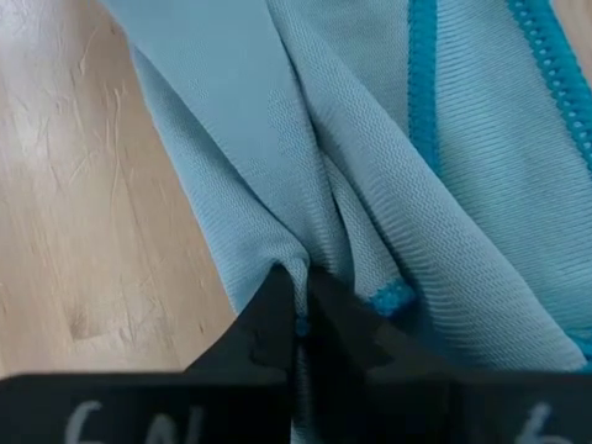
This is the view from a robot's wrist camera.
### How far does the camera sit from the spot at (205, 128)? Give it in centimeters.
11.6 centimeters

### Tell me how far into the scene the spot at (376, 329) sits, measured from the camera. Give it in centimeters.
7.0 centimeters

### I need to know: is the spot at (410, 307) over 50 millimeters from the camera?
Yes

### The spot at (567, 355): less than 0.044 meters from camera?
No

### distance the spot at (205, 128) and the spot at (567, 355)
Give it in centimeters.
10.4 centimeters

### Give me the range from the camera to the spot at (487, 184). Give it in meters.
0.100 meters

